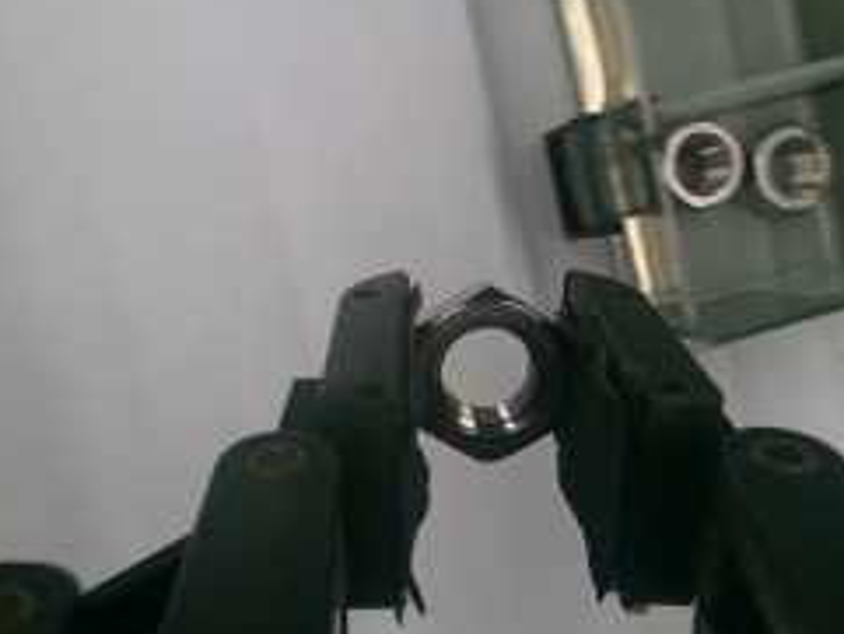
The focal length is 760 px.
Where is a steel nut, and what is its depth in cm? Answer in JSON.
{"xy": [488, 432], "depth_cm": 9.7}
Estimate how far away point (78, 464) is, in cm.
17.8
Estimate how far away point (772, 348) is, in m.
0.20
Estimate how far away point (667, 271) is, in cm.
15.5
